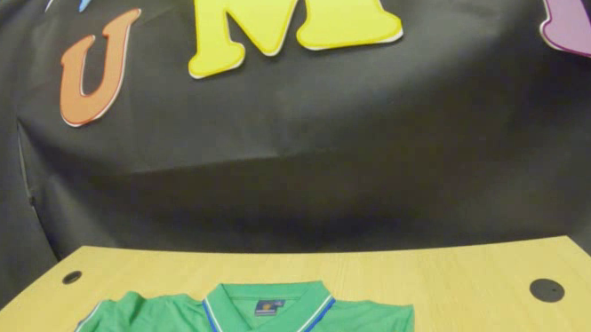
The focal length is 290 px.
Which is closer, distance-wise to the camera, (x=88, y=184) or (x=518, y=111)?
(x=518, y=111)

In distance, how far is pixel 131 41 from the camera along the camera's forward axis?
0.485m

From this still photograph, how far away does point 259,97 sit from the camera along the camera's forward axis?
421 mm

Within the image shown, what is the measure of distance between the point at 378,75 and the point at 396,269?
12.01 inches

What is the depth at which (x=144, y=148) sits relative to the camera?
506 mm

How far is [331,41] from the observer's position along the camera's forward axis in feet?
1.208

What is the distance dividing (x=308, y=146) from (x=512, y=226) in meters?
0.364

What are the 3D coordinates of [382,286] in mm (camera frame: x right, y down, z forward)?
(112, 173, 325)

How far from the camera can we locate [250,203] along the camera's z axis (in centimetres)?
47.4

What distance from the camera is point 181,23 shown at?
443 millimetres

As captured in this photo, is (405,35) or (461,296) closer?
(461,296)

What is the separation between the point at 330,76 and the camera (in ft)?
1.252

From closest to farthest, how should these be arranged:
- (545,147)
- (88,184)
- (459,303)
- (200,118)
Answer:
(459,303), (545,147), (200,118), (88,184)

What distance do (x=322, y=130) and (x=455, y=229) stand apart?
273mm

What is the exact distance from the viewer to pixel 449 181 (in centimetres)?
37.6

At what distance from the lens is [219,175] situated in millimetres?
471

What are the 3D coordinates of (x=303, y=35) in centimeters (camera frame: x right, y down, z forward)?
(0.7, -21.9, 37.9)

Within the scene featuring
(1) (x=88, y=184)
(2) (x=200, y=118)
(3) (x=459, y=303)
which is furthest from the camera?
(1) (x=88, y=184)

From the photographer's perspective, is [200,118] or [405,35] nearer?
[405,35]

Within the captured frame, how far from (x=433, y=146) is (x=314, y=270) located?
0.266 m

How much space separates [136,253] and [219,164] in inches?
11.90

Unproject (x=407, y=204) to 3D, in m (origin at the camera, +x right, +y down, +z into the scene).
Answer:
(0.169, 0.062, 0.405)

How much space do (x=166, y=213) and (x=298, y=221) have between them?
0.280 metres
